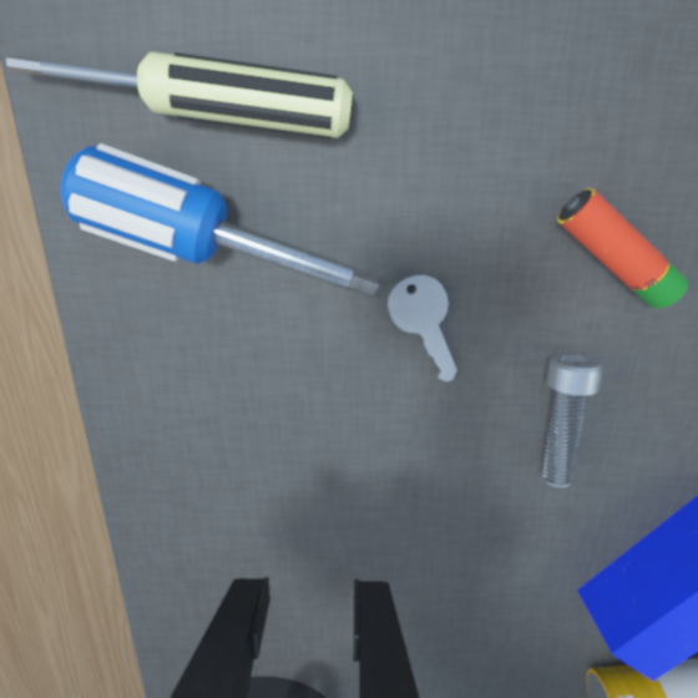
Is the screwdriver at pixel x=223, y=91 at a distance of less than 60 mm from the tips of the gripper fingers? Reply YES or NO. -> NO.
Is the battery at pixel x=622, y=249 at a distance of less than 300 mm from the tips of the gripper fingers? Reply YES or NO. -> YES.
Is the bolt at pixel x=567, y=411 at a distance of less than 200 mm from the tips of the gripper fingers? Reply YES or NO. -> YES.
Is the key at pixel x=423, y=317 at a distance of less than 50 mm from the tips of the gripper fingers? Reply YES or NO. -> NO.
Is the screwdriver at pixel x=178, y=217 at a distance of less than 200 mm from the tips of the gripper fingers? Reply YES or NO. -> YES.
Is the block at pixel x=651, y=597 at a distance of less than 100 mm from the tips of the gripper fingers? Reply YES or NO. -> NO.
